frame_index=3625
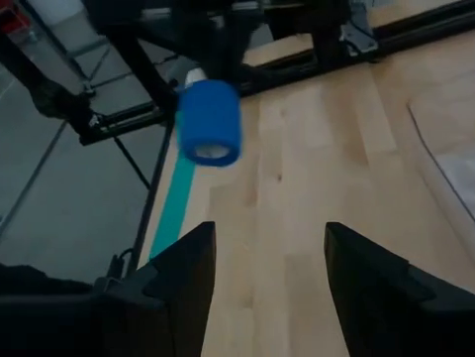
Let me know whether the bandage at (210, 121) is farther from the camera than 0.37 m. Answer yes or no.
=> no
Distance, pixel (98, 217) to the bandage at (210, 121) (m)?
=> Close to 1.798 m.
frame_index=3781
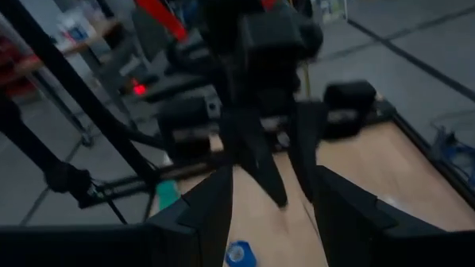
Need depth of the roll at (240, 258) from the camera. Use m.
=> Estimated at 0.492 m.
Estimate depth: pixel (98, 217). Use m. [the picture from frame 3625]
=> About 1.827 m from the camera.
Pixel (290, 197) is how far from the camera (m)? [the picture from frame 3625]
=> Roughly 0.485 m from the viewpoint.
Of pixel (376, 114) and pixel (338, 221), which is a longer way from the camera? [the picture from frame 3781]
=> Probably pixel (376, 114).
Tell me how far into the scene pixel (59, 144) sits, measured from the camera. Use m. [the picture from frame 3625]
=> Around 2.520 m.
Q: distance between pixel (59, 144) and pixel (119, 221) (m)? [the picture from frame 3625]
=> It's about 1.201 m.
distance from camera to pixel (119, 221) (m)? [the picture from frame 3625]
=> I'd say 1.745 m.
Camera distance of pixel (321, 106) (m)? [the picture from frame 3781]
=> Its depth is about 0.208 m.
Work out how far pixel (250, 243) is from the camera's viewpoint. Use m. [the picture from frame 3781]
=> It's 0.566 m away.
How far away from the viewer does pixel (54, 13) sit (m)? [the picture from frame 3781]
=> 3.538 m or so.
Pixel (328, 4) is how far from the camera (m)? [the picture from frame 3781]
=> 3.383 m, roughly.
